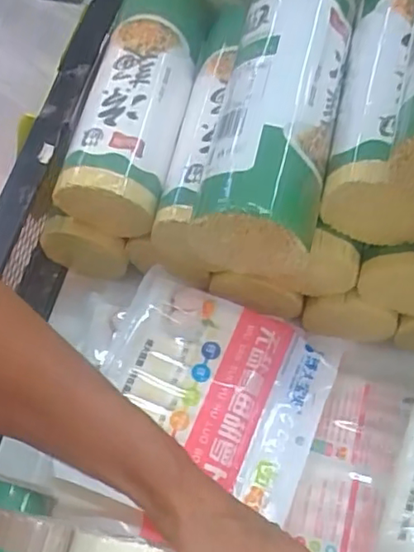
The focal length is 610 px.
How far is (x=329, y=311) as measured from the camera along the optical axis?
54.4 cm

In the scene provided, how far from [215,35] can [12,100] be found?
1094 mm

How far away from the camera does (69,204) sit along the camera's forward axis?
51.7cm

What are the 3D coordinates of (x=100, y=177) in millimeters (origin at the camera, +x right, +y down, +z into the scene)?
(-85, -78, 484)

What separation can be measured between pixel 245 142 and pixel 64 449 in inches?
9.08

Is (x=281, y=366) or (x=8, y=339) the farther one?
(x=281, y=366)

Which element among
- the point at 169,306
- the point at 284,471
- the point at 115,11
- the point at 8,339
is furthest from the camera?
the point at 115,11

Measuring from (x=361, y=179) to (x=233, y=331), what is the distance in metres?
0.177

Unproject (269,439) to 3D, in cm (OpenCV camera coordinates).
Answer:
(5.1, 13.3, 49.1)

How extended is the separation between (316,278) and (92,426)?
24.5 centimetres

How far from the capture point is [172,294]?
53.2cm

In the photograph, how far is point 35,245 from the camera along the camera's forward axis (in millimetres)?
588

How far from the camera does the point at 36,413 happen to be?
0.314 m

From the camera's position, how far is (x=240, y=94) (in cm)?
45.4

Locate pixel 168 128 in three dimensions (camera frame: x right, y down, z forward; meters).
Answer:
(-0.034, -0.128, 0.535)

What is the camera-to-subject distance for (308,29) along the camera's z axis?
470 mm

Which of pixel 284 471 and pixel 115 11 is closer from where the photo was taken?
pixel 284 471

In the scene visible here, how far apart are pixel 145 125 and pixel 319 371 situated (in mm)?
256

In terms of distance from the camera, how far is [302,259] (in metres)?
0.429

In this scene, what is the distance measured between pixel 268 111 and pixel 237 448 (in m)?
0.259

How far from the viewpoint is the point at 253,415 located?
49.9cm

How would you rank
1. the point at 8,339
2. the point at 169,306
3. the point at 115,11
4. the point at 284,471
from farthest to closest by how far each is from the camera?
the point at 115,11
the point at 169,306
the point at 284,471
the point at 8,339
